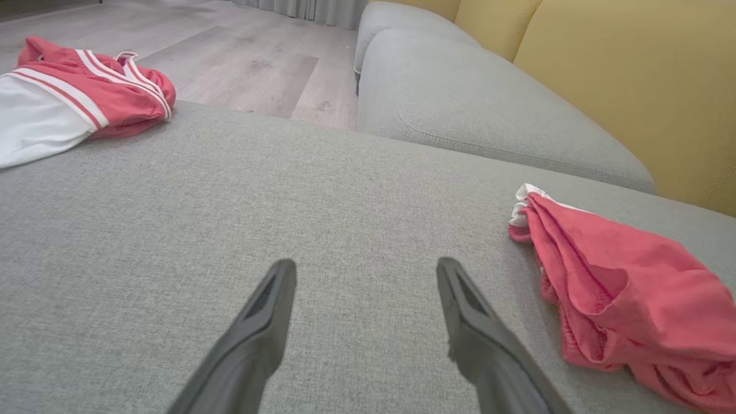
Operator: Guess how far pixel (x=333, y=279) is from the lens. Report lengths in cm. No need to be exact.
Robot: about 22 cm
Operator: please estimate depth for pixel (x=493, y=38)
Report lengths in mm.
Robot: about 1808 mm
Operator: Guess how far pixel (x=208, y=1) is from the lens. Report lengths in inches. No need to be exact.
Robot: about 125 in
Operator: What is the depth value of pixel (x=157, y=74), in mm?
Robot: about 404 mm
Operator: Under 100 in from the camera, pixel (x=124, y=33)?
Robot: yes
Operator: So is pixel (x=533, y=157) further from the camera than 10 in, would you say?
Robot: yes
